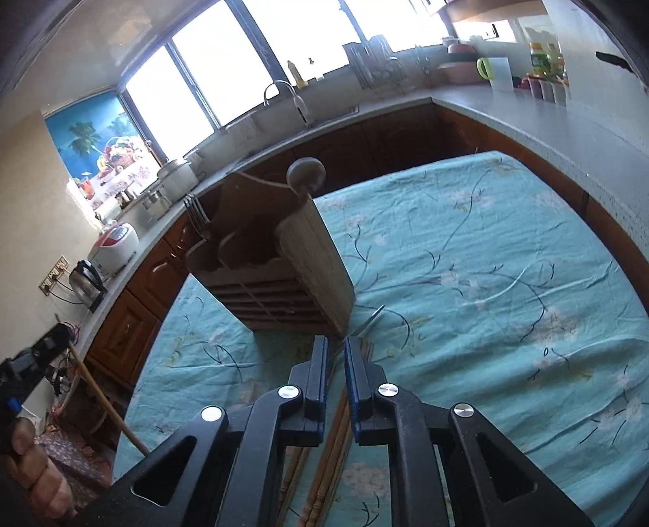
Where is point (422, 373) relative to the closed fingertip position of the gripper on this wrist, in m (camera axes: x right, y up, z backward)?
(0.079, -0.046, -0.066)

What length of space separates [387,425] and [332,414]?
155mm

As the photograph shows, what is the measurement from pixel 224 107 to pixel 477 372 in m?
2.195

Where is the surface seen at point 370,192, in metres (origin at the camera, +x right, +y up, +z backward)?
(0.077, 0.160, -0.444)

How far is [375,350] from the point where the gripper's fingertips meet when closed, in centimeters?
11.8

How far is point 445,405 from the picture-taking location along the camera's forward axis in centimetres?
16.7

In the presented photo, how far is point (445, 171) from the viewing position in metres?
0.399

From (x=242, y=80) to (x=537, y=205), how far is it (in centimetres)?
201.8

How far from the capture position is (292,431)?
0.067 meters

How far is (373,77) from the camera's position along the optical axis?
41.08 inches

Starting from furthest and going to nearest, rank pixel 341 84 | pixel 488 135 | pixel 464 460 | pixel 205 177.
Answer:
pixel 205 177
pixel 341 84
pixel 488 135
pixel 464 460

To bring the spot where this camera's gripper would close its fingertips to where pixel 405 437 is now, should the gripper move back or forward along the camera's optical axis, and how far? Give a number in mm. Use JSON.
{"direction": "back", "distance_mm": 73}

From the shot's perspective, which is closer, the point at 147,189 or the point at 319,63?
the point at 319,63

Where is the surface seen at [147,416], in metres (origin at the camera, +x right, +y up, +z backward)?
(-0.298, -0.225, -0.280)

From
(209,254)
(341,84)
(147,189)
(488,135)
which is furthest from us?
(147,189)

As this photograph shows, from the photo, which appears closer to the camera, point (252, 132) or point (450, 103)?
point (450, 103)

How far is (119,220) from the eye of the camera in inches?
48.40

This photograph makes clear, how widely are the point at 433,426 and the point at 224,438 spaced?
0.216ft

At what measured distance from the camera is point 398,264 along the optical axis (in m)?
0.299

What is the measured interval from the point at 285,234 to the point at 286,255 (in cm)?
1.6

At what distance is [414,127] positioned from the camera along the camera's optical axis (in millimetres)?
933

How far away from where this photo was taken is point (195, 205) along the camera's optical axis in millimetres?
253

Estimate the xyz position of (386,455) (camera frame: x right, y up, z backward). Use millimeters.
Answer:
(45, -140, -158)

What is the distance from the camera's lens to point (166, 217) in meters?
1.290

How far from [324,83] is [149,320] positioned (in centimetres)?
164.9

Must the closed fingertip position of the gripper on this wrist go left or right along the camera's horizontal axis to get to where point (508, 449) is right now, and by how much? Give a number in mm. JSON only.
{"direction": "right", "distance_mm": 49}

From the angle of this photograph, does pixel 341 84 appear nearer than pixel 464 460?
No
